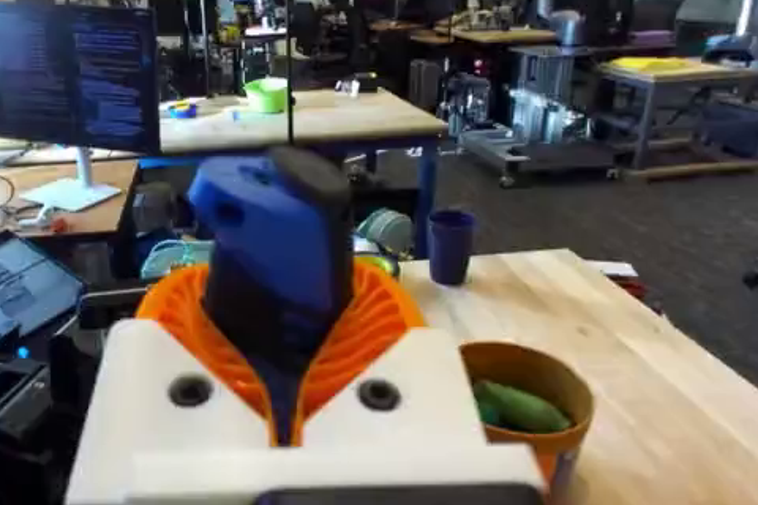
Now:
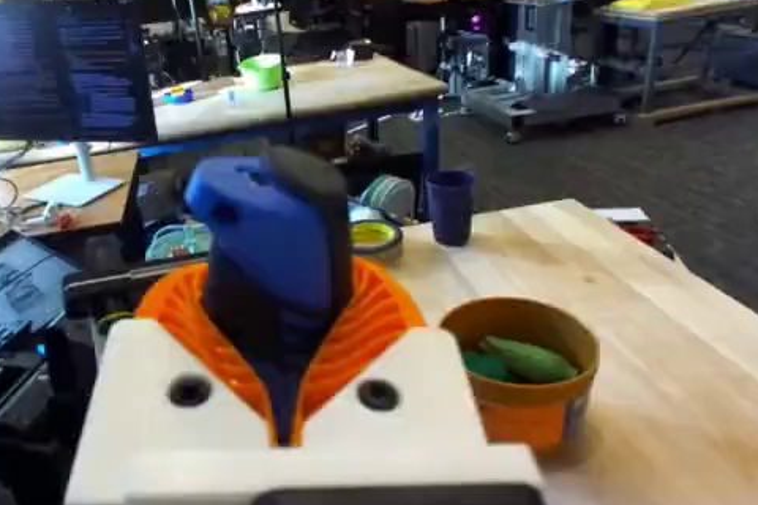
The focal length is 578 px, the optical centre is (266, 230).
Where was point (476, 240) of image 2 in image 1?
[472, 282]
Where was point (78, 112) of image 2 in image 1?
[83, 118]
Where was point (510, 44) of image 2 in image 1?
[511, 91]
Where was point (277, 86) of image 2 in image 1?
[281, 109]
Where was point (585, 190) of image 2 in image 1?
[575, 241]
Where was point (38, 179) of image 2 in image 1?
[36, 180]
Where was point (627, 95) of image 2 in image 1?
[621, 151]
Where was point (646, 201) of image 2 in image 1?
[634, 257]
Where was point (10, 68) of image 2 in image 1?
[19, 68]
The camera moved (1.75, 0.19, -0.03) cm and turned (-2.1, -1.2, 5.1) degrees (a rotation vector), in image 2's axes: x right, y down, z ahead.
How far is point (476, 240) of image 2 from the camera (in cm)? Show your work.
Same point in image 1: (472, 282)
Lens distortion: small
With the camera's turn undone = (472, 282) rotated by (2.1, 1.2, -5.1) degrees = (488, 242)
Disparity in x = 488 - 476 = 12 px
Pixels from centre = 488 - 266 = 222 px
Depth = (focal length * move right - pixels from centre * move ahead) / disparity = (578 * 1.75 - 222 * (-0.03)) / 12 = (1011.5 - (-6.66)) / 12 = 1018.16 / 12 = 84.8 cm
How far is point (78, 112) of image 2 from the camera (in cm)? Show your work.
Same point in image 1: (83, 118)
Lens distortion: small
With the camera's turn undone = (83, 118) rotated by (2.1, 1.2, -5.1) degrees = (85, 113)
Disparity in x = 85 - 78 = 7 px, too small to triangulate
Estimated depth ≈ 141.1 cm
